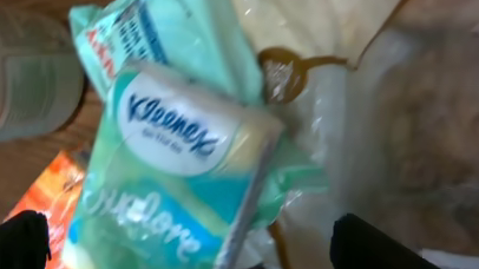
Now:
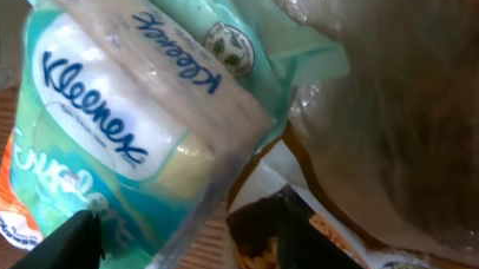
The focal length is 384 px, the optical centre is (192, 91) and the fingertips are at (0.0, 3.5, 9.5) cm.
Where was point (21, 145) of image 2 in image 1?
[92, 188]
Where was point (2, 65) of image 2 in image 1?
[47, 119]
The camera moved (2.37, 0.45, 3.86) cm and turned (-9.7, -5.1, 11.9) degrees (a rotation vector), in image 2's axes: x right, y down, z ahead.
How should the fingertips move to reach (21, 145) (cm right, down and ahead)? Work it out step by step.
Same point in image 1: (92, 188)
Lens distortion: small
Corrected for the turn = (92, 188) rotated by (9.7, 5.1, -11.9) degrees = (144, 134)
Shift in x = 144 - 21 = 123 px
Pixels from centre = 144 - 192 = -48 px
Depth = (focal length · move right - pixels from centre · move ahead) / shift = (384 · 2.37 - (-48) · 3.86) / 123 = (910.08 - (-185.28)) / 123 = 1095.36 / 123 = 8.9 cm
Right of the camera = (x - centre x) · depth / focal length = (21 - 192) · 8.9 / 384 = -4.0 cm
Down from the camera = (y - centre y) · depth / focal length = (145 - 91) · 8.9 / 384 = 1.3 cm
Offset = (right, down, depth) - fingertips = (-4.0, 1.3, 8.9) - (0.0, 3.5, 9.5) = (-4.0, -2.2, -0.6) cm
Would the fingertips close on that exact spot? no
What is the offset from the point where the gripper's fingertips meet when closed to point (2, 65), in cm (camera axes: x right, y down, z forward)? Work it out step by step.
Same point in image 1: (47, 119)
Lens distortion: small
Corrected for the turn = (47, 119) rotated by (9.7, 5.1, -11.9) degrees = (87, 79)
Shift in x = 87 - 2 = 85 px
Pixels from centre = 87 - 192 = -105 px
Depth = (focal length · move right - pixels from centre · move ahead) / shift = (384 · 2.37 - (-105) · 3.86) / 85 = (910.08 - (-405.3)) / 85 = 1315.38 / 85 = 15.5 cm
Right of the camera = (x - centre x) · depth / focal length = (2 - 192) · 15.5 / 384 = -7.7 cm
Down from the camera = (y - centre y) · depth / focal length = (65 - 91) · 15.5 / 384 = -1.0 cm
Offset = (right, down, depth) - fingertips = (-7.7, -1.0, 15.5) - (0.0, 3.5, 9.5) = (-7.7, -4.5, 6.0) cm
Would the fingertips close on that exact spot? no
